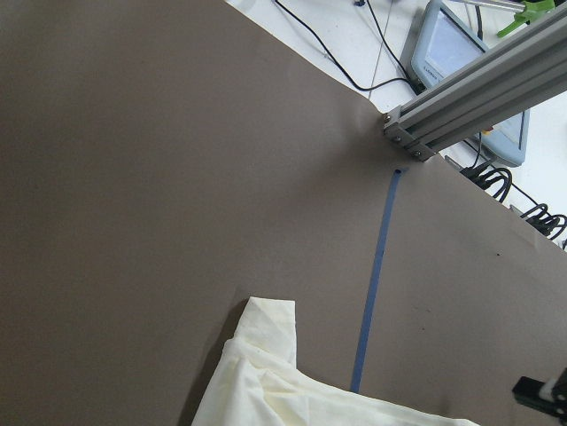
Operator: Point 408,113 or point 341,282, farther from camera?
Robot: Point 408,113, by depth.
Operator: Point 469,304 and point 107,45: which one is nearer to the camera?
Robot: Point 107,45 is in front.
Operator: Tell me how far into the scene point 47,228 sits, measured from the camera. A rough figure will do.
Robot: Approximately 234 millimeters.
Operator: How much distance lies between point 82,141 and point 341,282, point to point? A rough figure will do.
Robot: I'd say 212 millimeters.
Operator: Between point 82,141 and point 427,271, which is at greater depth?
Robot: Looks like point 427,271.
